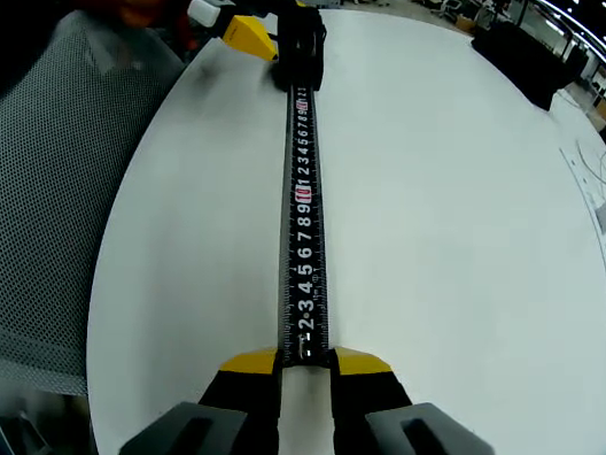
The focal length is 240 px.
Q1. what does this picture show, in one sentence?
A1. a close view of a gripper at the end of a black measuring tape stretched out over a white table.

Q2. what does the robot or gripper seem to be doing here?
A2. holding or pulling out a measuring tape

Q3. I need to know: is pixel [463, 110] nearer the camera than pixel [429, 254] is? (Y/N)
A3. N

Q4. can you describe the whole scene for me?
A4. a gripper with yellow-tipped fingers is at the bottom of the view, right at the end of a black measuring tape with white numbers. the tape stretches across a white tabletop toward a black and yellow object at the far end. there's a grey mesh surface on the left, and a room with some clutter and lights in the background.

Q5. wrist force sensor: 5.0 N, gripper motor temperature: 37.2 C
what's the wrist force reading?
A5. 5.0 N

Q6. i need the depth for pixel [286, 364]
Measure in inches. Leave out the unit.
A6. 4.2

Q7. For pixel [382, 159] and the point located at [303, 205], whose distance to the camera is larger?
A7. pixel [382, 159]

